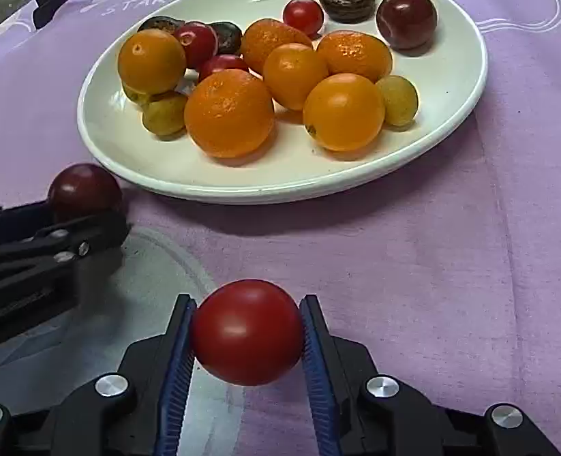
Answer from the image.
depth at the white oval plate @ column 442, row 120 ... 18 cm
range to the purple cloth @ column 553, row 227 ... 16 cm
proximity winner pixel column 238, row 429 vs pixel column 146, row 97 ... pixel column 238, row 429
nearest pick (pixel column 426, row 110, pixel column 390, row 247) ... pixel column 390, row 247
pixel column 322, row 249 range from camera ... 18 cm
spatial distance the white oval plate @ column 442, row 120 to the purple cloth @ column 553, row 227 ... 7 cm
viewer distance to pixel column 548, row 429 ... 12 cm
